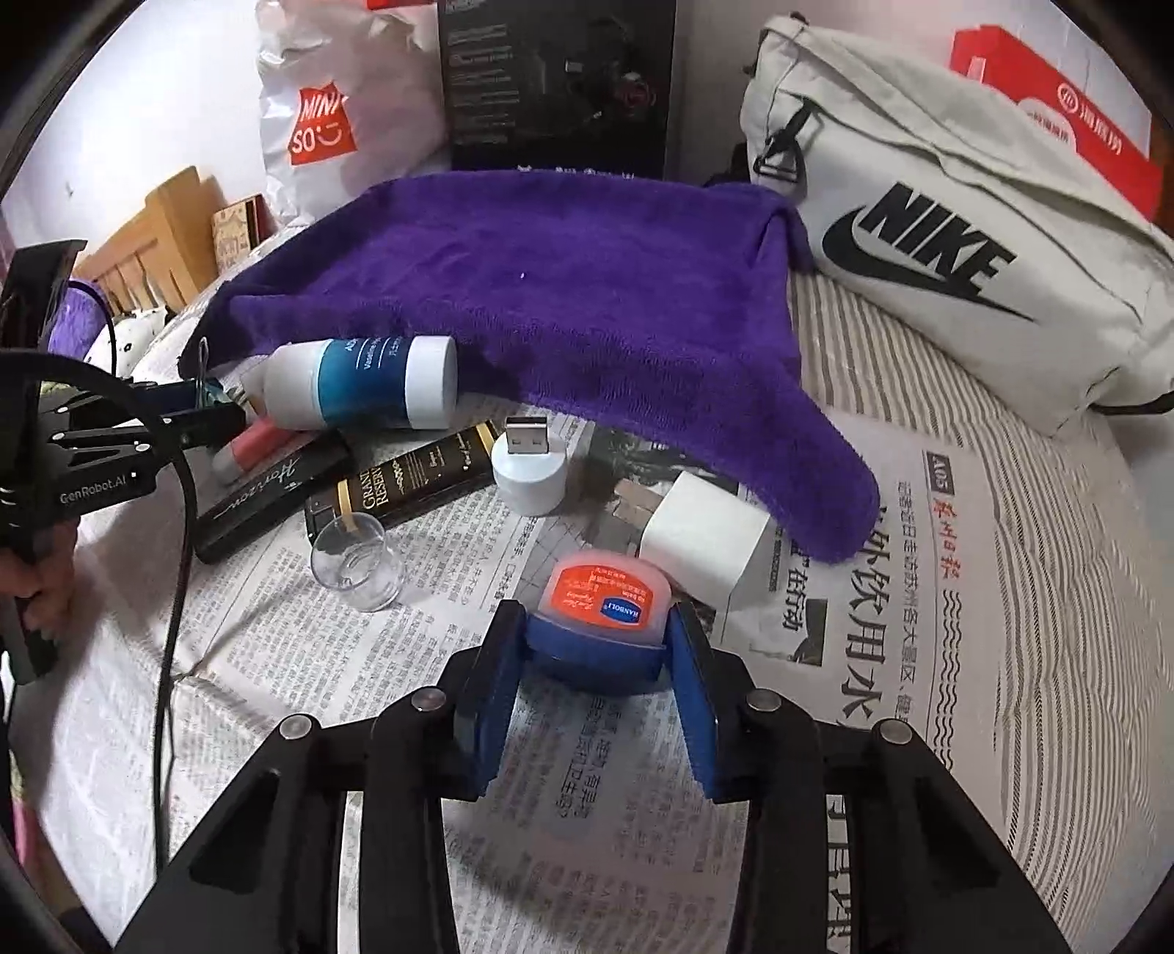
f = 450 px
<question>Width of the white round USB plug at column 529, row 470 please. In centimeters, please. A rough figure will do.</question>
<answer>2</answer>
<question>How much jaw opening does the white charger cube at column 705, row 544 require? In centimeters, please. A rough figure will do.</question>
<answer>3</answer>
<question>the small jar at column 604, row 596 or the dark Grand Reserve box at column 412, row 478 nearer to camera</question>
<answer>small jar</answer>
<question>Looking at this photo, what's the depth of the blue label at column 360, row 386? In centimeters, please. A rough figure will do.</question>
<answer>14</answer>
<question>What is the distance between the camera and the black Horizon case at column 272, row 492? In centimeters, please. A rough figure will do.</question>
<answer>14</answer>
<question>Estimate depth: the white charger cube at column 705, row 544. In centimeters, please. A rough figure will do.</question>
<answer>11</answer>
